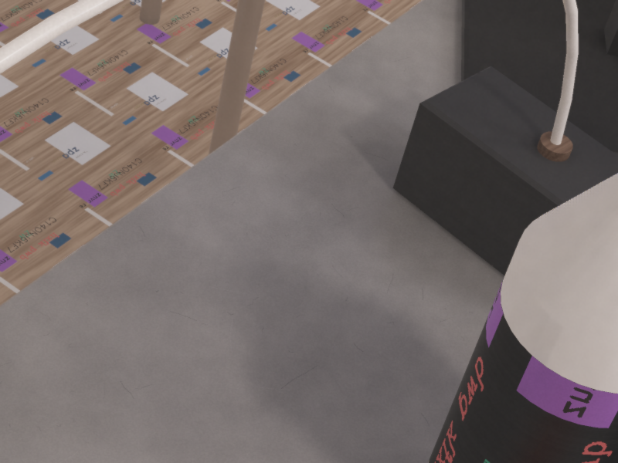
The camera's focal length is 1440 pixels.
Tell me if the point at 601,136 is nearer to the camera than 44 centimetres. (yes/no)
No.
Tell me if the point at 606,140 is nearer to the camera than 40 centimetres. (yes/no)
No.
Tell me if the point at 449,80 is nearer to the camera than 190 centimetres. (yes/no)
Yes.
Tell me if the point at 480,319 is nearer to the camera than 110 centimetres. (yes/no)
Yes.
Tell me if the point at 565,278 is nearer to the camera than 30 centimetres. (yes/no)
No.
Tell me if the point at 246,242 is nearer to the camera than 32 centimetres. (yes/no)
No.
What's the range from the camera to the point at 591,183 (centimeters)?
The camera's distance to the point at 591,183 comes out to 64.7 centimetres.
